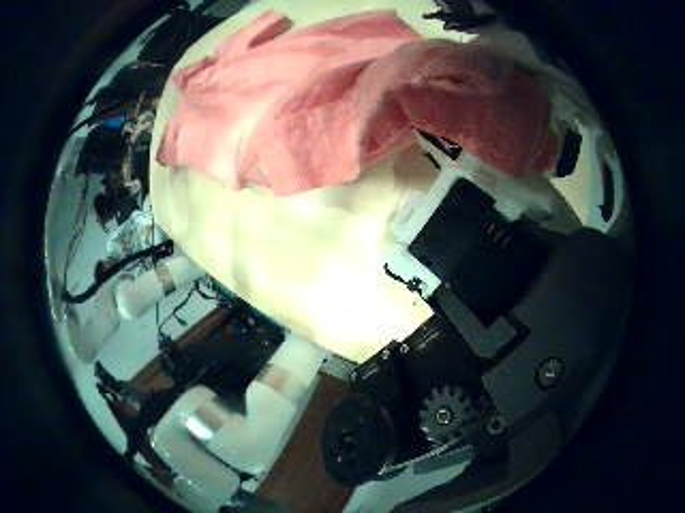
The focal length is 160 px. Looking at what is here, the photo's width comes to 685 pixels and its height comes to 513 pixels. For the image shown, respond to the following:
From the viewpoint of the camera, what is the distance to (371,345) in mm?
249

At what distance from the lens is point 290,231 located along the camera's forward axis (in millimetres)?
220

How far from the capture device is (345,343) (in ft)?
0.880

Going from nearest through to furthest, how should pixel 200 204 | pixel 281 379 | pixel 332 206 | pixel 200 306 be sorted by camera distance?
pixel 332 206 → pixel 281 379 → pixel 200 204 → pixel 200 306

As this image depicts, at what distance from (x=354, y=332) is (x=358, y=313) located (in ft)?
0.152

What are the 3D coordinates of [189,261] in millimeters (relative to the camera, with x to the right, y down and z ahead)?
(-465, 31, 393)

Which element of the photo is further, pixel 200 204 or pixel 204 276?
pixel 204 276

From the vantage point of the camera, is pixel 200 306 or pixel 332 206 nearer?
pixel 332 206

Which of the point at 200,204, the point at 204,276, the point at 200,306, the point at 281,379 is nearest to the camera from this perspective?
the point at 281,379

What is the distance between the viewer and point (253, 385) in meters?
0.209

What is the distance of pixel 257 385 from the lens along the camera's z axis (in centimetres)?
20.8

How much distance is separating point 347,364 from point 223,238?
177.1cm

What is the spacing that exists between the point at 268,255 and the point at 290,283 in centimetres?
5.8

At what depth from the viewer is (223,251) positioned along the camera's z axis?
296mm

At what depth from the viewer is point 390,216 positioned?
16.8 centimetres

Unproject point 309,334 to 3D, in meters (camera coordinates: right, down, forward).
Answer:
(-0.055, 0.162, 0.294)

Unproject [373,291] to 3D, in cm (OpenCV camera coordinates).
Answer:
(4.9, 5.3, 21.0)

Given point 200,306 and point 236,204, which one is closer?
point 236,204

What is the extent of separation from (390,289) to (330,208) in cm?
12.7

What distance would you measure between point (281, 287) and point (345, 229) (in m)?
0.159

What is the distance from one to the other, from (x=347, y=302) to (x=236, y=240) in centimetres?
22.6

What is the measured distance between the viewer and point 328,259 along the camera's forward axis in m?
0.215

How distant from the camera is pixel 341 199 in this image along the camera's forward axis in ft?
0.590
